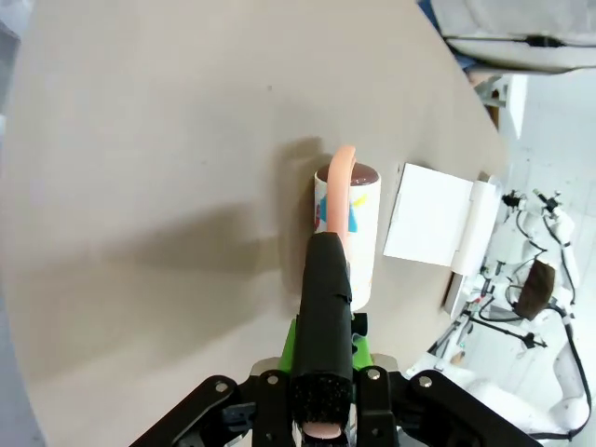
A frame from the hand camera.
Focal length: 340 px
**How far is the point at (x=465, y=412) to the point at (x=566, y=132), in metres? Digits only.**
4.080

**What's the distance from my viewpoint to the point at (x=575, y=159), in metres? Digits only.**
2.713

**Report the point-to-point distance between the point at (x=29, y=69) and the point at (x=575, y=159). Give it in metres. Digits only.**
4.111

